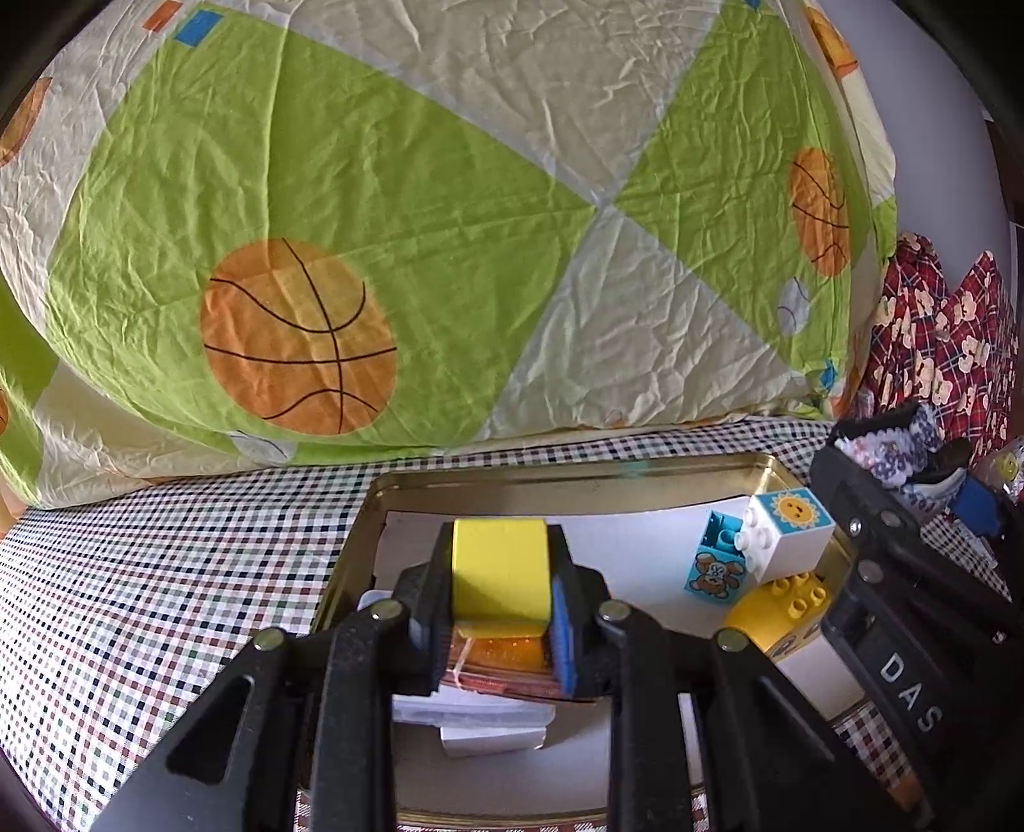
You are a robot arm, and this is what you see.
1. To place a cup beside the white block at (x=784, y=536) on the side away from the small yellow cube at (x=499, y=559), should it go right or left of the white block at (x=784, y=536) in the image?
right
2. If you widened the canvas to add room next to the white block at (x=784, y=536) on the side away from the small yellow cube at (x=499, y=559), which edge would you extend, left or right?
right
